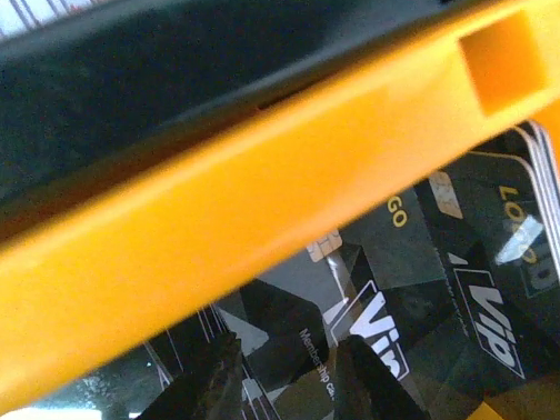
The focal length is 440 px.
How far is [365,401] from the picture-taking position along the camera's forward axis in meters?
0.064

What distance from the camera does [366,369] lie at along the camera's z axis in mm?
72

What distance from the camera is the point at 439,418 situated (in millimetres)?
148

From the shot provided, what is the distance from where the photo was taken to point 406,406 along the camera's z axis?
6.2 centimetres

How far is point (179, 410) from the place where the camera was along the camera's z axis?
0.196 feet

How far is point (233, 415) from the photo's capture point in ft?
0.283

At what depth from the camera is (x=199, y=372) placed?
7.1 cm

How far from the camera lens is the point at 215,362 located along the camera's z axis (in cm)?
7.4
